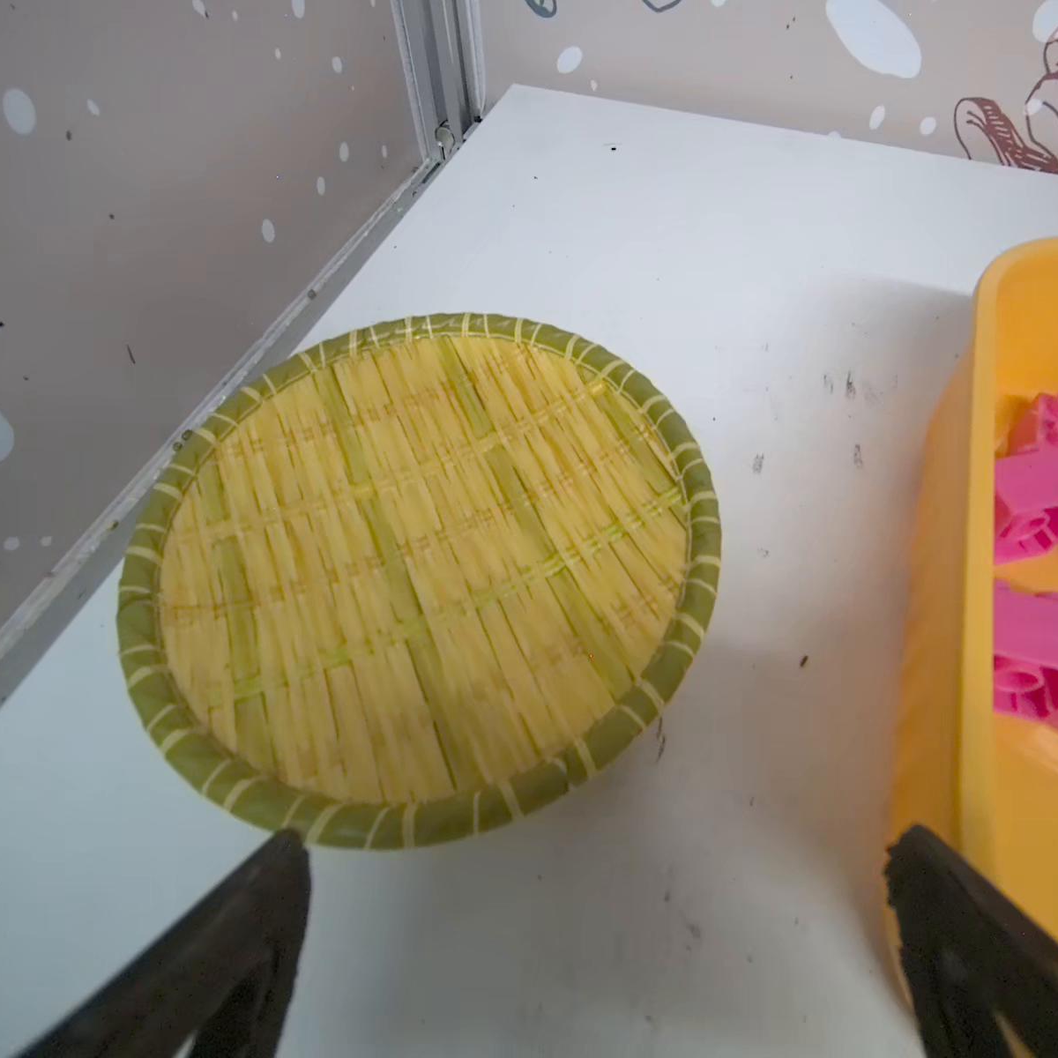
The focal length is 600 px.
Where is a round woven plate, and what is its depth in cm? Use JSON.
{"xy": [423, 567], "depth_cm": 19.2}
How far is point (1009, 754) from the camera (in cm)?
16.9
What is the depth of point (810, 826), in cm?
15.7
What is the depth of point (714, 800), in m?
0.16
